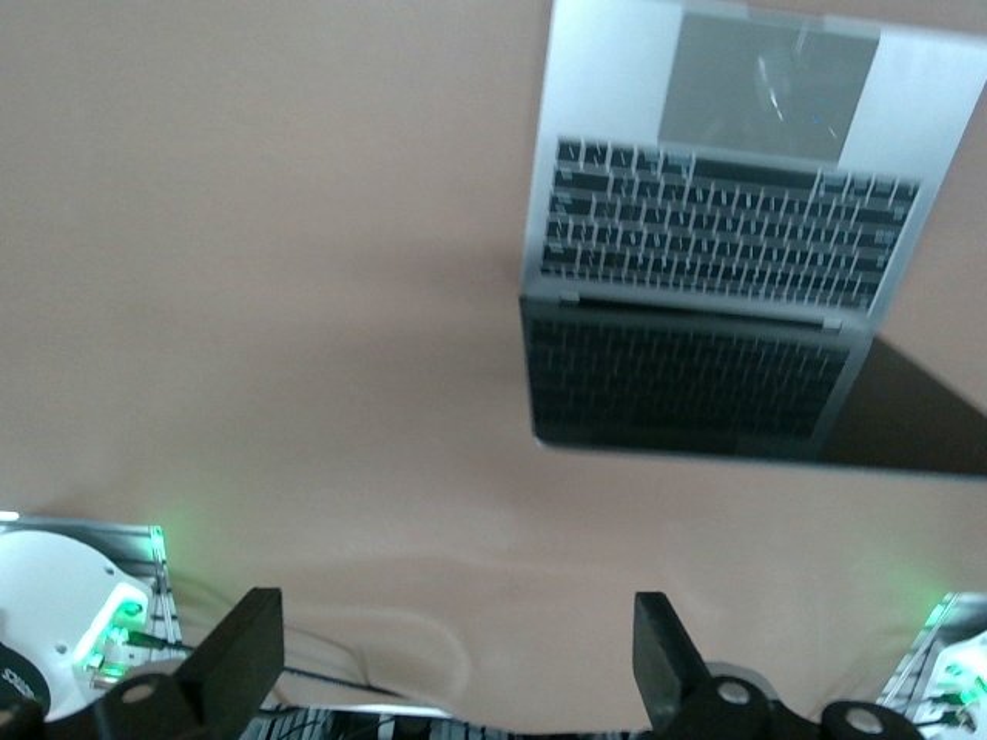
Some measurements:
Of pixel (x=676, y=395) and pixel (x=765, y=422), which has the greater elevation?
pixel (x=765, y=422)
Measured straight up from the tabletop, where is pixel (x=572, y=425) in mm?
181
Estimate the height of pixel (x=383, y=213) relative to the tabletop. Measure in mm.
0
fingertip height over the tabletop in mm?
338
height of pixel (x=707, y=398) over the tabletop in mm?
136
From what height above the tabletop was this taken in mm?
456
